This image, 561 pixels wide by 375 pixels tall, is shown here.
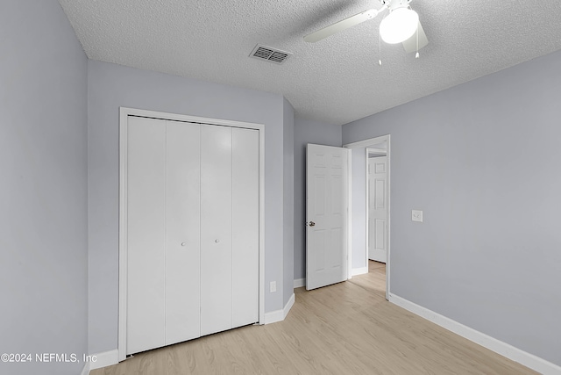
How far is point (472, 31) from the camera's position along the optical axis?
5.55ft

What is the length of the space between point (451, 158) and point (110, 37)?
321cm

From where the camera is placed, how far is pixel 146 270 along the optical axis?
220 centimetres

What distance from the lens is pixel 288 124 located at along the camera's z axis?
3.09 metres

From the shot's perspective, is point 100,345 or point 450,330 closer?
point 100,345

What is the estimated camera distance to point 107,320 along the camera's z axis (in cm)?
205

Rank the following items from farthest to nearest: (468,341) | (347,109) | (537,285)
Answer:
1. (347,109)
2. (468,341)
3. (537,285)

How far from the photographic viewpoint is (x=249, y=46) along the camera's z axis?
1900 millimetres

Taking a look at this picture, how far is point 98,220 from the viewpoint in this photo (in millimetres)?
2033

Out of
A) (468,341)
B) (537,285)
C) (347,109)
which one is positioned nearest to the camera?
(537,285)

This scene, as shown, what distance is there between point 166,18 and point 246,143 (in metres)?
1.27

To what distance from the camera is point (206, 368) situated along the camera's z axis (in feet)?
6.58

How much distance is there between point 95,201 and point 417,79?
311 cm

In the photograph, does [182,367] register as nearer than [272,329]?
Yes

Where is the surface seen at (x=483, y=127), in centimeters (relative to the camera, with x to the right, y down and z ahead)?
(192, -56, 236)

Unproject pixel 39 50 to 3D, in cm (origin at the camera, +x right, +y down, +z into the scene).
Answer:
(-116, -66, 120)

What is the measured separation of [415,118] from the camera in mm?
2977

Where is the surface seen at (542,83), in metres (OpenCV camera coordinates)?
(2.09, -0.83, 2.00)

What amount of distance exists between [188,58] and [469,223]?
2.99 m

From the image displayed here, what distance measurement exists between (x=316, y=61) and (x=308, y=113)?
1.45 metres

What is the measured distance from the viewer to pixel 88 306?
1993mm

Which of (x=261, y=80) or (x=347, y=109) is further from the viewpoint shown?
(x=347, y=109)

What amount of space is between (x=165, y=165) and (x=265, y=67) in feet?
4.13
